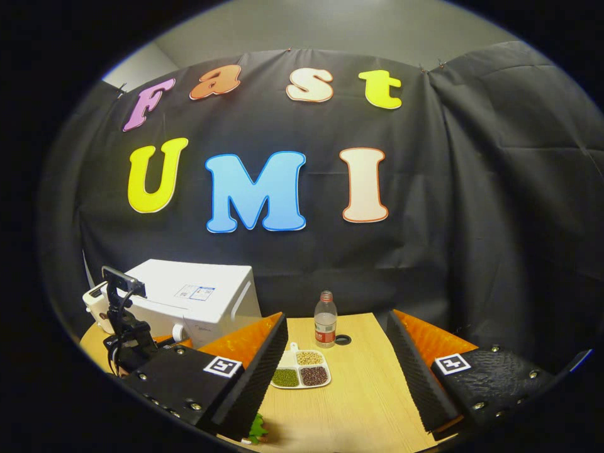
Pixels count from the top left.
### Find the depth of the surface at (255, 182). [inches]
Approximately 25.4 in.

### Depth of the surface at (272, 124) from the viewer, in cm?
About 61.7 cm.

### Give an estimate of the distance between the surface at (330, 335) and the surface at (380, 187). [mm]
Just about 578 mm.

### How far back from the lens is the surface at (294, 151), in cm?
63.9 cm, roughly.

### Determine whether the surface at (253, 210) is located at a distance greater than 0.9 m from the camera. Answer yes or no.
no

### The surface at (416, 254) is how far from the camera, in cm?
Roughly 65.6 cm.

